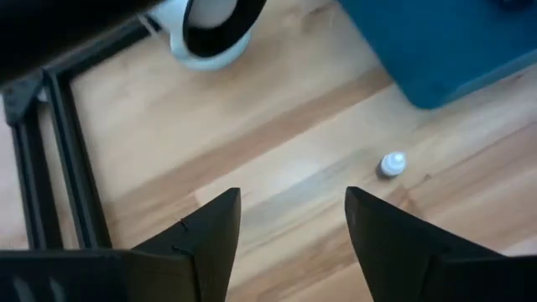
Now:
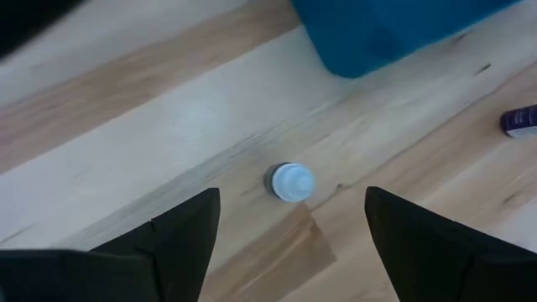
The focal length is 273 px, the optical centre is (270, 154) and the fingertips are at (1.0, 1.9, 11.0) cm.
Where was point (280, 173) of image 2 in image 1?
[386, 158]
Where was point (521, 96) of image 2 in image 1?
out of view
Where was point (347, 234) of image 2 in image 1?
[435, 206]
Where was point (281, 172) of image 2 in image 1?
[386, 158]
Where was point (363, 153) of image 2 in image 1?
[443, 155]
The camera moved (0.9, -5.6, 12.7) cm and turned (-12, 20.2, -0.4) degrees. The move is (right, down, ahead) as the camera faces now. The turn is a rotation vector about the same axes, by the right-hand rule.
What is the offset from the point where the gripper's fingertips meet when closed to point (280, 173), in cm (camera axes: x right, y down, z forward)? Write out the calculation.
Match in image 1: (386, 158)
Lens distortion: small
Without the rotation = (386, 158) rotated by (12, -20.2, 0.4) degrees = (284, 102)
Parallax in y = 102 - 173 = -71 px
Pixels from centre = 102 - 154 = -52 px
Depth = (focal length * move down - pixels from centre * move ahead) / parallax = (273 * (-5.6) - (-52) * 12.7) / (-71) = (-1528.8 - (-660.4)) / (-71) = -868.4 / (-71) = 12.2 cm
Right of the camera = (x - centre x) * depth / focal length = (280 - 270) * 12.2 / 273 = 0.4 cm
Down from the camera = (y - centre y) * depth / focal length = (173 - 154) * 12.2 / 273 = 0.8 cm
Offset = (right, down, depth) - fingertips = (0.4, 0.8, 12.2) - (1.0, 1.9, 11.0) = (-0.6, -1.1, 1.2) cm
Is that point where the fingertips would close? no
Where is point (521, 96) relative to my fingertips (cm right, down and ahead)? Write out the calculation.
Match in image 1: out of view, so can't triangulate
Estimated depth ~ 19.4 cm
Right of the camera ~ 18.1 cm
Down from the camera ~ -4.2 cm
Offset = (right, down, depth) - fingertips = (18.1, -4.2, 19.4) - (1.0, 1.9, 11.0) = (17.1, -6.1, 8.4) cm
Is that point where the fingertips would close? no
